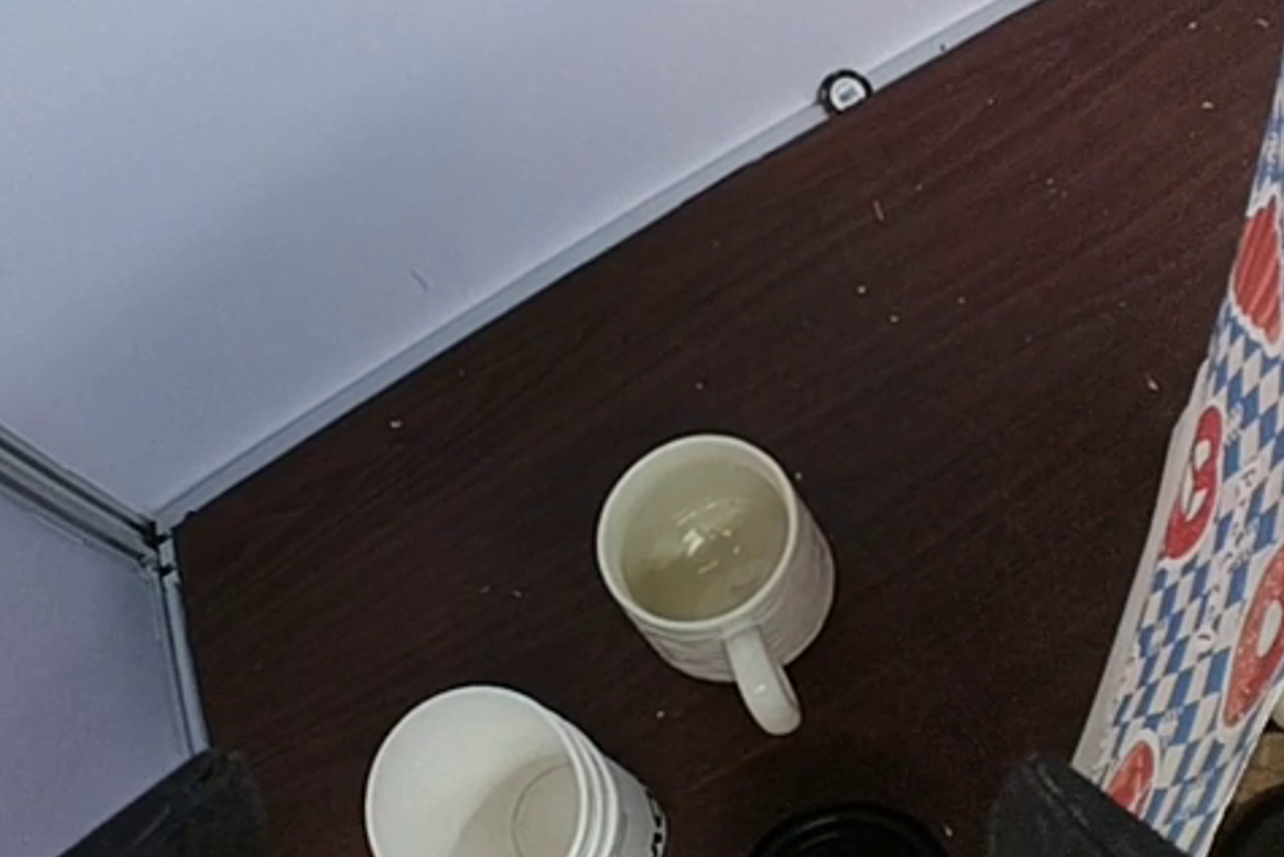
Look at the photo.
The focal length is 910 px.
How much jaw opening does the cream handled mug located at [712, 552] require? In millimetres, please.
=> 118 millimetres
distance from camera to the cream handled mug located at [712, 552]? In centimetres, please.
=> 45.5 centimetres
